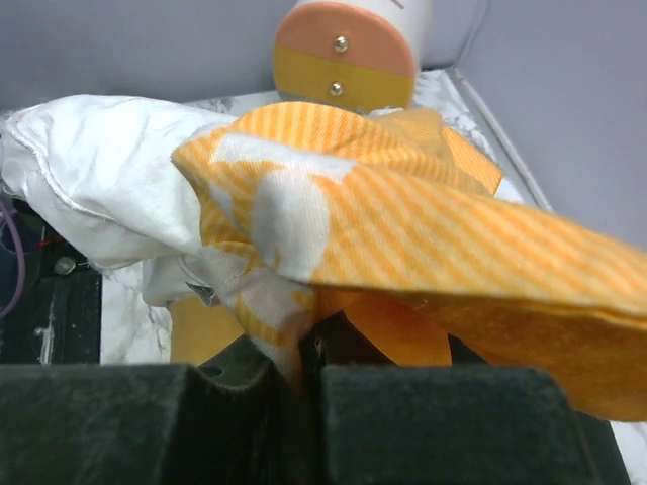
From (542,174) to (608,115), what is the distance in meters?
0.158

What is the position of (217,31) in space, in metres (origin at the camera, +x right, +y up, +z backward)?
(-0.197, 0.389, -0.722)

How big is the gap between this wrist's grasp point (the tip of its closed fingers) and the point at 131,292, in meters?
0.518

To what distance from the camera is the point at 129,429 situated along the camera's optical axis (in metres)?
0.031

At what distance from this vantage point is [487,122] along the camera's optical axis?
0.795 m

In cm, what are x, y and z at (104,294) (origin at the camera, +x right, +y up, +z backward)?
(-32.4, -7.4, -57.9)

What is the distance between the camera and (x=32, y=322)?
55.2 centimetres

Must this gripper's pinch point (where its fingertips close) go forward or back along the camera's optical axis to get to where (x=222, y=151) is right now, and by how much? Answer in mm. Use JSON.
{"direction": "back", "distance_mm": 78}

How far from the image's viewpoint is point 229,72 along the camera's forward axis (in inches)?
31.28

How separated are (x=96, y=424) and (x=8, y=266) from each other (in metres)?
0.730

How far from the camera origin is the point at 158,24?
2.258 ft

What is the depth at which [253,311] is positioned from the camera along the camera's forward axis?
0.081m

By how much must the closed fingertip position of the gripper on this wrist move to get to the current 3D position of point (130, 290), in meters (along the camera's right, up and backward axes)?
(-0.280, -0.050, -0.435)

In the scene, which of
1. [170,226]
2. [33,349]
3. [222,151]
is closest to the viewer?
[222,151]

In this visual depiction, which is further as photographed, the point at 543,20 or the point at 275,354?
the point at 543,20

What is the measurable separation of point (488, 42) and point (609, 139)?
1.122ft

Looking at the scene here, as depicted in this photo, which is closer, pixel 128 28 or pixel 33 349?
pixel 33 349

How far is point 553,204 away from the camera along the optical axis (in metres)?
0.688

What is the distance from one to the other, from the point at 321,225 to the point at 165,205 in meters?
0.097

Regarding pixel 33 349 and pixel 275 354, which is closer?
pixel 275 354

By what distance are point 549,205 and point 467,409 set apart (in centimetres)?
76.9

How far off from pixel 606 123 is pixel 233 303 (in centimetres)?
66.0

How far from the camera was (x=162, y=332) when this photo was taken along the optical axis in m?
0.554

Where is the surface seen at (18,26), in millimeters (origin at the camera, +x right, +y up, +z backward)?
(-503, 357, -646)

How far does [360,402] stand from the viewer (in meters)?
0.032

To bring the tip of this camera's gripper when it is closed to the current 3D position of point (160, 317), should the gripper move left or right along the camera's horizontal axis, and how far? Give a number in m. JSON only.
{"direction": "left", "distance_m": 0.229}

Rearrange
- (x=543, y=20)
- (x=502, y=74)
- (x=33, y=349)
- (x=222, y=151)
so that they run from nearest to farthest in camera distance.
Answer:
1. (x=222, y=151)
2. (x=33, y=349)
3. (x=543, y=20)
4. (x=502, y=74)
